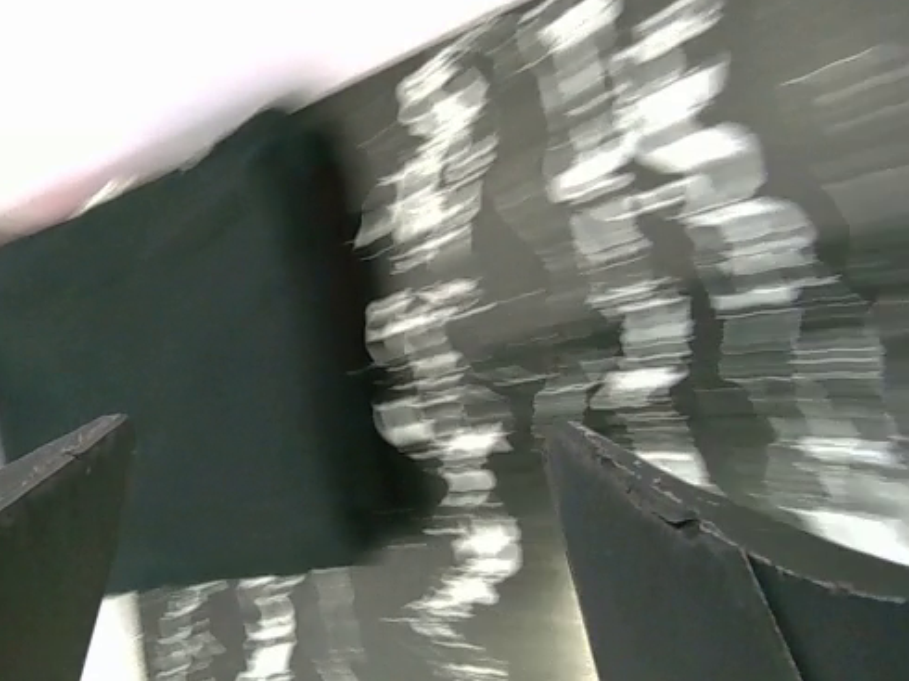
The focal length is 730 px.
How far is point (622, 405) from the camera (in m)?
0.33
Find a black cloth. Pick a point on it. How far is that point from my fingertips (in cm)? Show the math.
Where the fingertips would meet: pixel (338, 444), depth ≈ 14.9 cm
Black cloth: pixel (193, 307), depth ≈ 40.1 cm
Forward = object depth - fingertip depth = 40.1 - 14.9 = 25.2 cm
Right of the fingertips ≈ -8.3 cm
Down from the fingertips ≈ -4.3 cm
Straight-line distance = √(forward² + right² + down²) = √(25.2² + (-8.3)² + (-4.3)²) = 26.9 cm
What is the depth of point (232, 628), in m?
0.41
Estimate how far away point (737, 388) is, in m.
0.31
